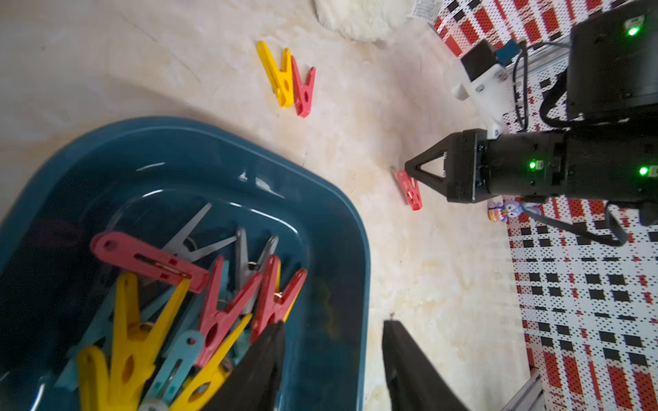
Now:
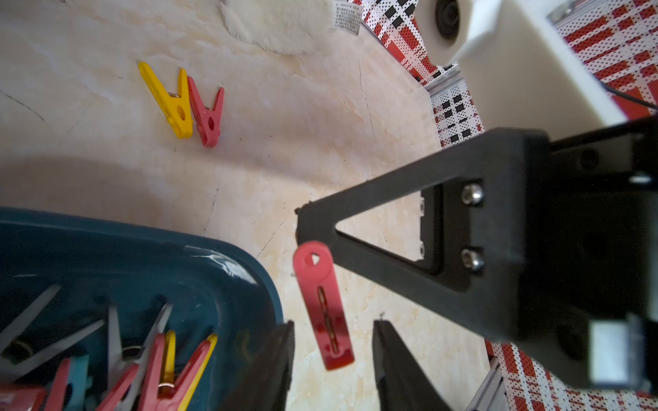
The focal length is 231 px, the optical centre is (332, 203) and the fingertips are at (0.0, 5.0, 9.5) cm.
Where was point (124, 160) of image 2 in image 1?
[246, 120]
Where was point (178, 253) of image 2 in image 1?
[296, 190]
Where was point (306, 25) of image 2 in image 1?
[387, 14]
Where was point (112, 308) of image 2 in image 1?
[243, 230]
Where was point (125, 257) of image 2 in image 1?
[255, 190]
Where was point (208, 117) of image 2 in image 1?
[304, 91]
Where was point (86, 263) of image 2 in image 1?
[227, 193]
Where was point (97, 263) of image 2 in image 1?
[234, 194]
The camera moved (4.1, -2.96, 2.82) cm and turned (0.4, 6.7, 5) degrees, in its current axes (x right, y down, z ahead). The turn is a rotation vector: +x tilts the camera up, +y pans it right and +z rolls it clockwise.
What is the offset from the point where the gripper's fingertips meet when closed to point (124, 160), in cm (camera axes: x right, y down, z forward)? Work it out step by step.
Same point in image 1: (246, 120)
Lens distortion: small
With the camera's turn undone = (246, 120) rotated by (-0.4, -6.7, -5) degrees = (207, 127)
Shift in x = 207 - 124 = 83 px
Pixels from centre = 207 - 332 = -125 px
Depth = (focal length · move right - pixels from centre · move ahead) / shift = (231 · 4.1 - (-125) · 2.82) / 83 = (947.1 - (-352.5)) / 83 = 1299.6 / 83 = 15.7 cm
Right of the camera ≈ -14.2 cm
Down from the camera ≈ -2.7 cm
Offset = (right, down, depth) - fingertips = (-14.2, -2.7, 15.7) - (0.0, 5.0, 9.5) = (-14.2, -7.7, 6.2) cm
Between the fingers? no
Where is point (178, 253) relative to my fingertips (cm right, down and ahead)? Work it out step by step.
Same point in image 1: (296, 190)
Lens distortion: small
With the camera's turn undone = (296, 190) rotated by (-0.4, -6.7, -5) degrees = (267, 196)
Shift in x = 267 - 178 = 89 px
Pixels from centre = 267 - 332 = -65 px
Depth = (focal length · move right - pixels from centre · move ahead) / shift = (231 · 4.1 - (-65) · 2.82) / 89 = (947.1 - (-183.3)) / 89 = 1130.4 / 89 = 12.7 cm
Right of the camera ≈ -8.5 cm
Down from the camera ≈ 2.6 cm
Offset = (right, down, depth) - fingertips = (-8.5, 2.6, 12.7) - (0.0, 5.0, 9.5) = (-8.5, -2.4, 3.2) cm
Between the fingers? no
